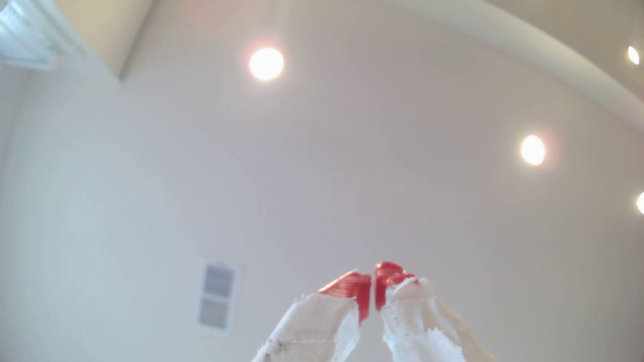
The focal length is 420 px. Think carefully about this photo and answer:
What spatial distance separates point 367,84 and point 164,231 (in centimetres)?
78.3

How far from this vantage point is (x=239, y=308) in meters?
1.23

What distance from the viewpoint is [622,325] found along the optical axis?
142.8 centimetres

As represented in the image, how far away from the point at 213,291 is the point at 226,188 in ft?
1.07

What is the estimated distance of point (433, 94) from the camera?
1.27 metres

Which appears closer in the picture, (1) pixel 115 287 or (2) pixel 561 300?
(1) pixel 115 287

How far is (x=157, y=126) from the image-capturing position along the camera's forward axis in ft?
3.87

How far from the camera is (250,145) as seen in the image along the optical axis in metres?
1.22

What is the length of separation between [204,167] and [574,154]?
132.1cm

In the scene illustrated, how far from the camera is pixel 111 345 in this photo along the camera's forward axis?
3.857 ft

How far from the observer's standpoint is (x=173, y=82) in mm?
1182

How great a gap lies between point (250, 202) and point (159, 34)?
25.61 inches

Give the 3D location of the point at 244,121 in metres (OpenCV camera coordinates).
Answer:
(-0.282, -0.206, 1.213)

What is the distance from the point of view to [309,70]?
1.23 meters

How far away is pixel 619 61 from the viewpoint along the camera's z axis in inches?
48.46

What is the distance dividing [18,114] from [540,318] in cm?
221.8

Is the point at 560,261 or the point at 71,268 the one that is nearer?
the point at 71,268

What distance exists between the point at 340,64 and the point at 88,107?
87.9 cm

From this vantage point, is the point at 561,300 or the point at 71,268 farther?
the point at 561,300

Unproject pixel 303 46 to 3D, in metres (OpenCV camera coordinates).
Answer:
(-0.109, -0.448, 1.224)

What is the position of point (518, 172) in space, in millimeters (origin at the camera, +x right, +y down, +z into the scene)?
(622, -59, 1319)
